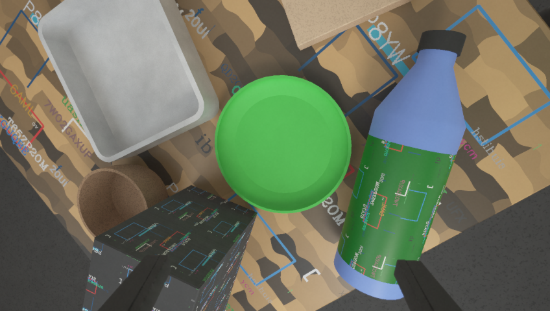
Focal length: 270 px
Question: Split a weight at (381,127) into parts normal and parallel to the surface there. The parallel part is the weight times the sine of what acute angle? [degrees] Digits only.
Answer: 57

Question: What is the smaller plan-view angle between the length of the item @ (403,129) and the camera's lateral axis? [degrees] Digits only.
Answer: 79

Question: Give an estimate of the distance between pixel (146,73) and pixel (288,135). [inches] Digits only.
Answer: 6.7

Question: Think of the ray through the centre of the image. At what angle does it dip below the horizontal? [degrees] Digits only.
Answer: 73

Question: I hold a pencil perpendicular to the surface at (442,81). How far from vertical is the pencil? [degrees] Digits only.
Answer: 28

